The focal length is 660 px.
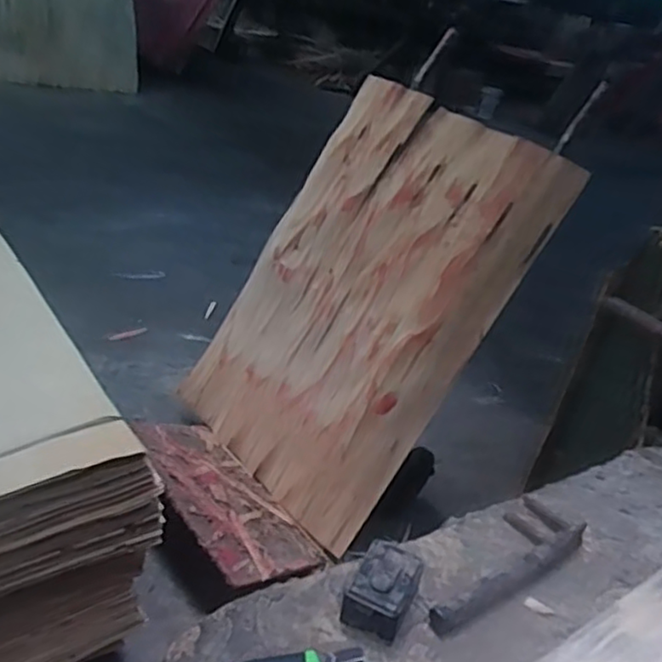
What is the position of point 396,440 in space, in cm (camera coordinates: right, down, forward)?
(18.6, 30.9, 186.4)

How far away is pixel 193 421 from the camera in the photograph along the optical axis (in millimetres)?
2172

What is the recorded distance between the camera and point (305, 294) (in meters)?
2.088

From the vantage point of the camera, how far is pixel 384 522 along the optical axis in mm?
2104

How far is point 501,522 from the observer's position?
1061 mm

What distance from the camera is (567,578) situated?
96.4 centimetres

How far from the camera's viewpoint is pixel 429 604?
0.899m

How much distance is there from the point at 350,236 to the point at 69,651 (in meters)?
1.315

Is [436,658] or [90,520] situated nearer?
[436,658]

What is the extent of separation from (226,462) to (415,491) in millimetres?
621

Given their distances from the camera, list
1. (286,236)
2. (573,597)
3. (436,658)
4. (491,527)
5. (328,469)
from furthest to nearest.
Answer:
(286,236)
(328,469)
(491,527)
(573,597)
(436,658)

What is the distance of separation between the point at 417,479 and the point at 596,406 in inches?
33.08

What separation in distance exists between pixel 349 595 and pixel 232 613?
0.151m

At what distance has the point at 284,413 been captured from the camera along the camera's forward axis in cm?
202.6

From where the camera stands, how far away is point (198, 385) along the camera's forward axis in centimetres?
222.5

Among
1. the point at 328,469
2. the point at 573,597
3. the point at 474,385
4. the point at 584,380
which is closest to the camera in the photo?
the point at 573,597

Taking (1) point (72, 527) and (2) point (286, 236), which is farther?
(2) point (286, 236)

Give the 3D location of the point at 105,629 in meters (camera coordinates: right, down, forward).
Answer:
(-0.462, 0.610, 1.352)

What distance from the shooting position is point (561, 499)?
1111mm

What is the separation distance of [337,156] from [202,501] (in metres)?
1.125

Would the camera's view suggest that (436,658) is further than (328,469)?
No

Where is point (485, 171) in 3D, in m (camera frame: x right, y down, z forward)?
(0.424, -0.438, 1.811)

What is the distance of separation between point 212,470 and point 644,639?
1299mm
